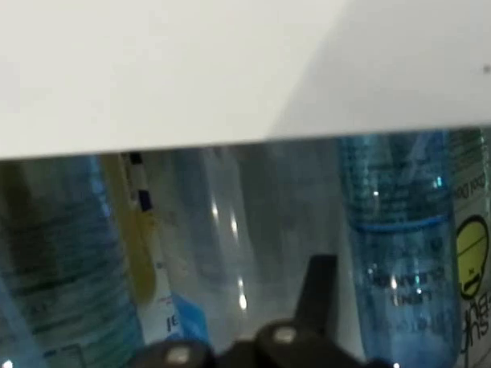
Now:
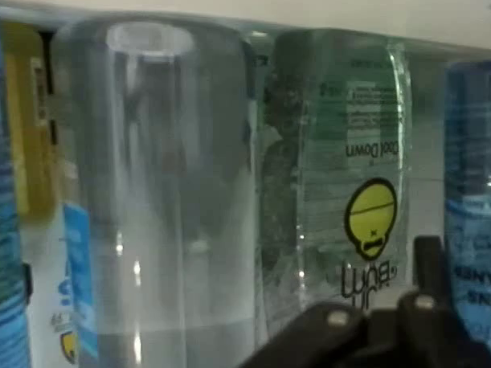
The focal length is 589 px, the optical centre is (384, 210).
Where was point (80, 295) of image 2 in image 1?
hidden
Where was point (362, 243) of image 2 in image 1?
[463, 284]
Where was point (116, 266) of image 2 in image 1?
hidden
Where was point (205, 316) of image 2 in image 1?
out of view
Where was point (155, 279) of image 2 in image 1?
hidden
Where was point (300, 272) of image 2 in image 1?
hidden
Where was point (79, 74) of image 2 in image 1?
[173, 160]
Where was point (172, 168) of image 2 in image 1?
[274, 245]
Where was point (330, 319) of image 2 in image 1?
on the gripper
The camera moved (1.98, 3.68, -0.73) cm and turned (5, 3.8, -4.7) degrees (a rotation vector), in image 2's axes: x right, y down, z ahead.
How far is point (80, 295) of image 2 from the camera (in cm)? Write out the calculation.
Same point in image 1: hidden, so can't triangulate
Depth by eye ~ 19.7 cm
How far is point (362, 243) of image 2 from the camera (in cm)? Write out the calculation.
Same point in image 1: (463, 284)
Lens distortion: small
Without the rotation = (463, 284) rotated by (-5, -3.8, 4.7) degrees = (416, 341)
Disparity in y = 341 - 243 = 98 px
Pixels from centre = 341 - 210 = 131 px
Depth = (focal length * move down - pixels from centre * move ahead) / disparity = (589 * 3.68 - 131 * (-0.73)) / 98 = (2167.52 - (-95.63)) / 98 = 2263.15 / 98 = 23.1 cm
